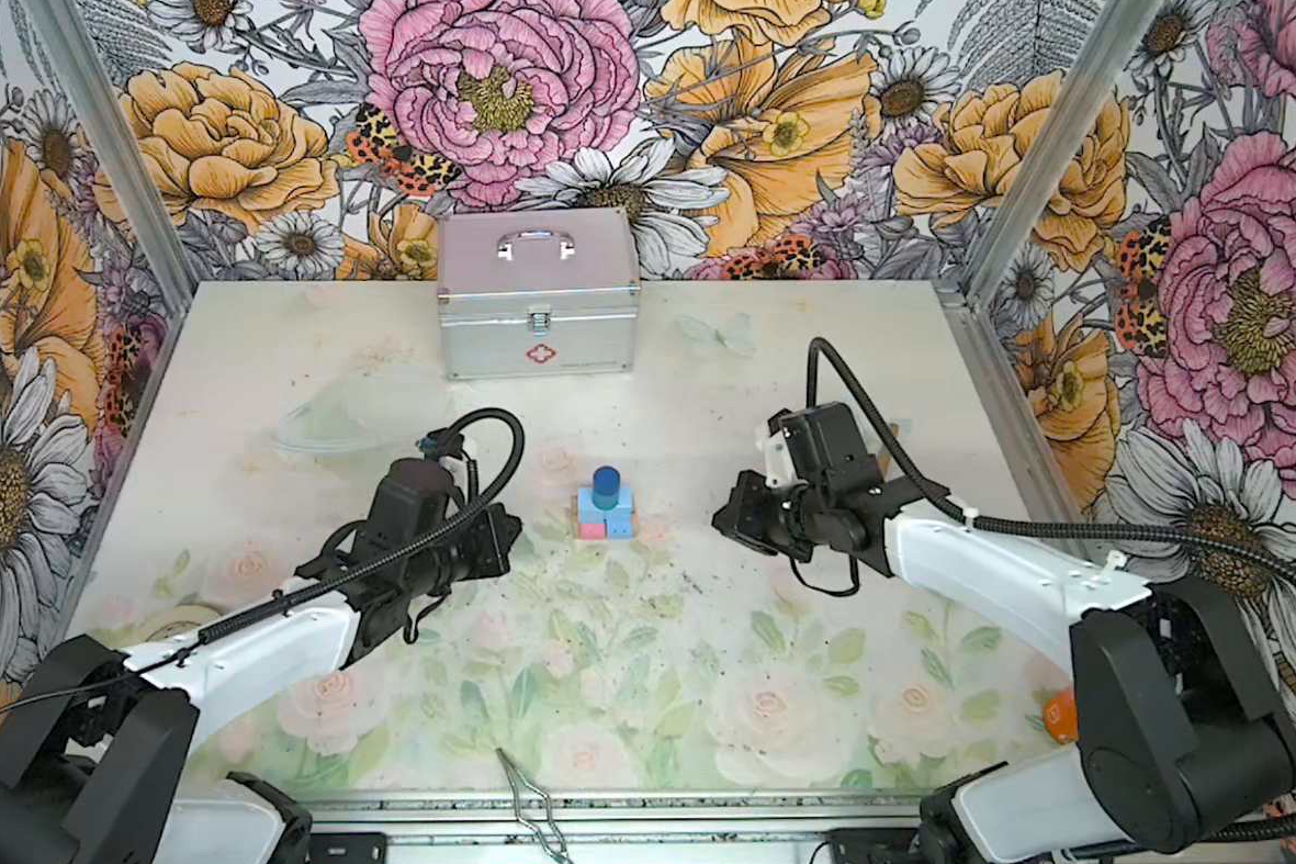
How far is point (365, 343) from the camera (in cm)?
115.5
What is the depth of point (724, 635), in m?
0.91
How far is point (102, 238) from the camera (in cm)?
104.3
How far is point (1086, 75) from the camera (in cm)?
99.4
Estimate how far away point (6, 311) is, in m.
0.86
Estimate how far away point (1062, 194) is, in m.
1.09
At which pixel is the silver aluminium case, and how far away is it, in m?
(519, 299), 1.032 m
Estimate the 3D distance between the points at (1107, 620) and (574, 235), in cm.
71.0
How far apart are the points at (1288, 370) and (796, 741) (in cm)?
57.5
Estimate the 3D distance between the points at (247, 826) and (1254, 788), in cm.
62.8
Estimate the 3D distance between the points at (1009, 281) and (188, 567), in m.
1.17
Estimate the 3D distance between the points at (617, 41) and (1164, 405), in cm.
73.6
